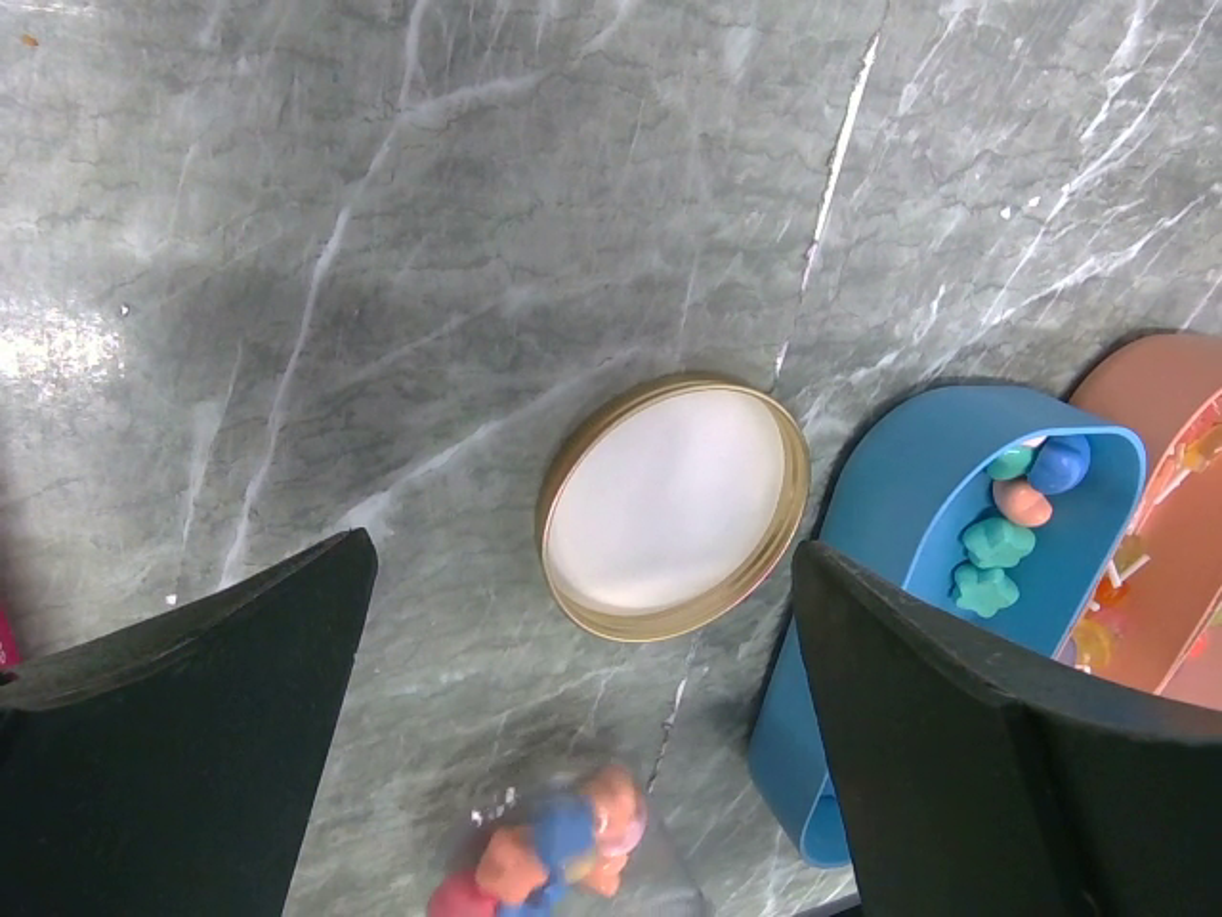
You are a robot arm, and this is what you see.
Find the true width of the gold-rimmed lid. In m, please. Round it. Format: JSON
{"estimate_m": 0.09}
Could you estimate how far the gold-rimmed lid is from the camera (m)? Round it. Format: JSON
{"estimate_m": 0.22}
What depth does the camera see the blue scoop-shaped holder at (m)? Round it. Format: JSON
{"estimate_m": 0.22}
